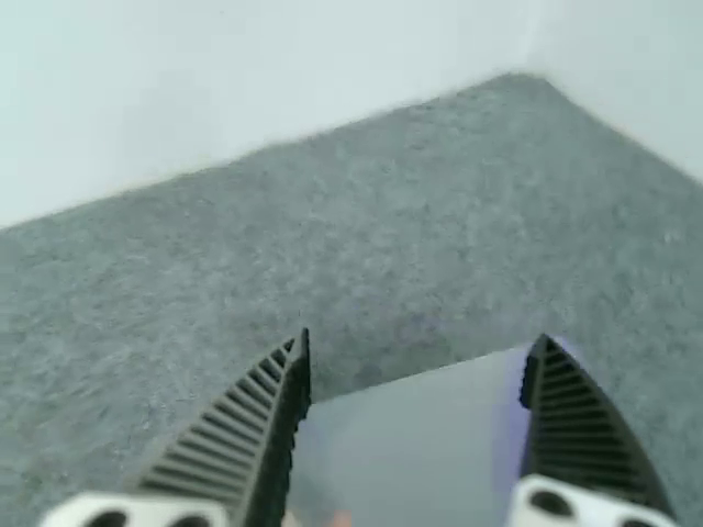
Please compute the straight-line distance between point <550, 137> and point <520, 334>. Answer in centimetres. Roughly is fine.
31
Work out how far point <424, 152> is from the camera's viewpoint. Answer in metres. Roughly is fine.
0.55
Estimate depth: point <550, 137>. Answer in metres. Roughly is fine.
0.60
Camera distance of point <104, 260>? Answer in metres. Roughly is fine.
0.40
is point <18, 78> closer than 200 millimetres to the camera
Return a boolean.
False
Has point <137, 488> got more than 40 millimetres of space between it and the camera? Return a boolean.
True
